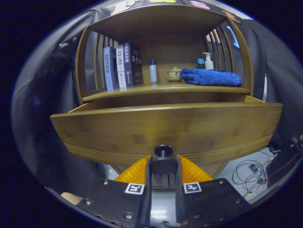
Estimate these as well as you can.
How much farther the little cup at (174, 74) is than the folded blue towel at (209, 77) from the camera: 202 millimetres.
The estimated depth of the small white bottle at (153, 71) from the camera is 450 millimetres.
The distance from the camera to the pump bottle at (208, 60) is 389 millimetres.
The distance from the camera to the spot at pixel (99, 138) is 160 millimetres.
